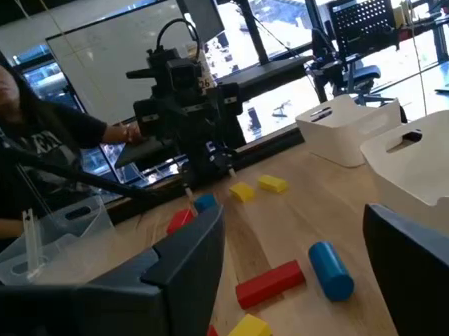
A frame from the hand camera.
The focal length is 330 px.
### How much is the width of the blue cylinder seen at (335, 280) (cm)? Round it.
3 cm.

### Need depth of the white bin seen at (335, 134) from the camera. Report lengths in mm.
551 mm.

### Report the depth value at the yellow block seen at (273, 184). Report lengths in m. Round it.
0.59 m.

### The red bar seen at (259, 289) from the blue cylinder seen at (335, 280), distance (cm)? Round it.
9 cm.

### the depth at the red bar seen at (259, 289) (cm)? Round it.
35 cm.

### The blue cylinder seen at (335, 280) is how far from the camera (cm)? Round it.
31 cm.

